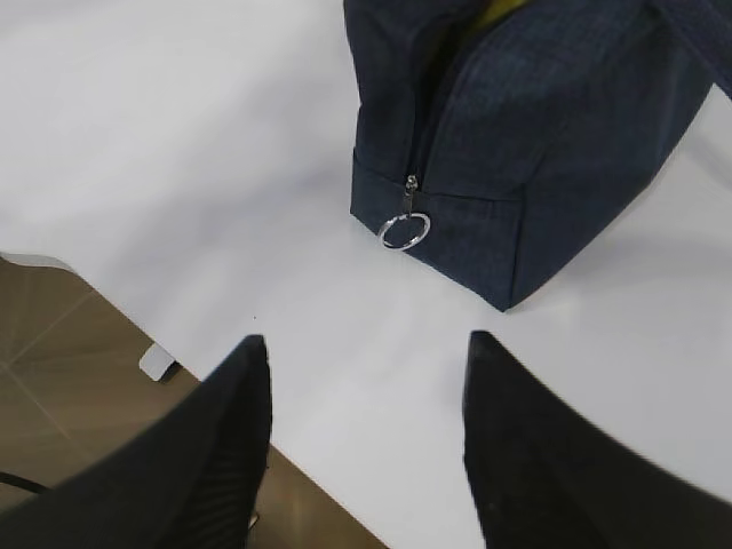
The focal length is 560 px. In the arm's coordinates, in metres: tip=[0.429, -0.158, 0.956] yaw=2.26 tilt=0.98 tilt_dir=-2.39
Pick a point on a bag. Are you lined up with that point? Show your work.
Bag: at (507, 143)
Going straight down, the gripper lands at: (394, 507)
Gap right in the image ≈ 0.057 m
Gap up in the image ≈ 0.120 m
Image right, in the arm's axes = (cos(yaw), sin(yaw)) = (cos(2.26), sin(2.26)) = (-0.636, 0.772)
Image up, in the arm's axes = (-sin(yaw), cos(yaw)) = (-0.772, -0.636)
Move = gap right · image right + gap up · image up = 0.057 · (-0.636, 0.772) + 0.120 · (-0.772, -0.636) = (-0.129, -0.032) m
New position = tip + move = (0.429, -0.158) + (-0.129, -0.032) = (0.300, -0.190) m
Distance to move = √((-0.129)² + (-0.032)²) = 0.133 m
Lined up (within 0.02 m)? 0.133 ≥ 0.02, so no
